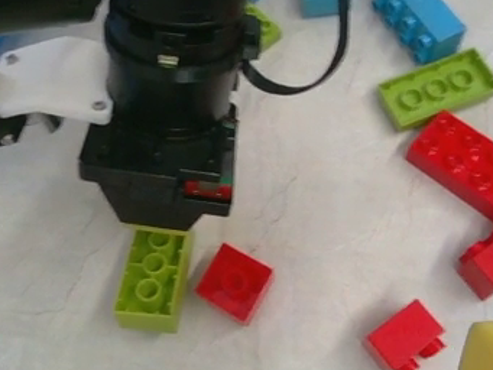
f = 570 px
> Suppose the frame were flipped horizontally; would the red brick located at column 234, row 282 then be rightward of the lime brick located at column 155, row 279?
no
> If a divider is placed between the red brick located at column 234, row 282 and the lime brick located at column 155, row 279, on which side of it in the image does the red brick located at column 234, row 282 end up, left or right?
right
